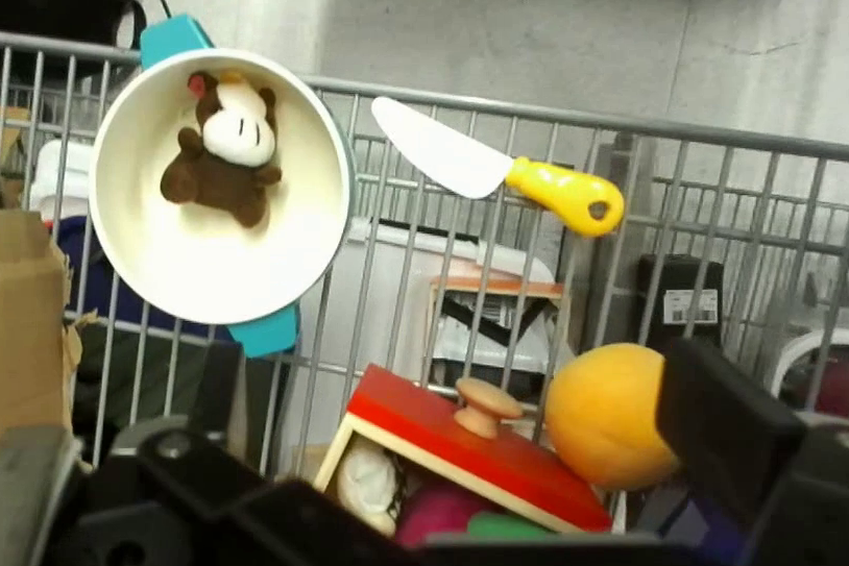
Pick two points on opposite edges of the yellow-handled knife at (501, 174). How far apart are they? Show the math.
True size ≈ 12.3 cm
Edge pixels: (383, 130), (620, 220)
Size in the image = √((620 − 383)² + (220 − 130)²) = 254 px
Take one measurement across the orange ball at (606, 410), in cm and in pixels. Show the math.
True size ≈ 6.4 cm
Edge pixels: (598, 347), (616, 488)
Size in the image = √((616 − 598)² + (488 − 347)²) = 142 px
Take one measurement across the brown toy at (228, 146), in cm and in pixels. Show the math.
True size ≈ 4.7 cm
Edge pixels: (178, 133), (273, 159)
Size in the image = √((273 − 178)² + (159 − 133)²) = 98 px
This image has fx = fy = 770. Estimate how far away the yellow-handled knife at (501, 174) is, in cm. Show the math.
Depth = focal length × true size / size in the image = 770 × 12.3 / 254 = 37.3 cm
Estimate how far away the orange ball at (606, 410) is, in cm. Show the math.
Depth = focal length × true size / size in the image = 770 × 6.4 / 142 = 34.7 cm
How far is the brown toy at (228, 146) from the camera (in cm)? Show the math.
Depth = focal length × true size / size in the image = 770 × 4.7 / 98 = 36.9 cm
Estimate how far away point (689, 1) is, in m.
1.018
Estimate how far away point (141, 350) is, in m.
0.442
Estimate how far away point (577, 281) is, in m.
0.916
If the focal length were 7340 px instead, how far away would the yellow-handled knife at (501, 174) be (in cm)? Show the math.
Depth = focal length × true size / size in the image = 7340 × 12.3 / 254 = 355.4 cm
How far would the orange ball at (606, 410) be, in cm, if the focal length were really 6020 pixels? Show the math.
Depth = focal length × true size / size in the image = 6020 × 6.4 / 142 = 271.3 cm
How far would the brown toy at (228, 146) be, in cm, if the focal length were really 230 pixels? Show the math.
Depth = focal length × true size / size in the image = 230 × 4.7 / 98 = 11.0 cm
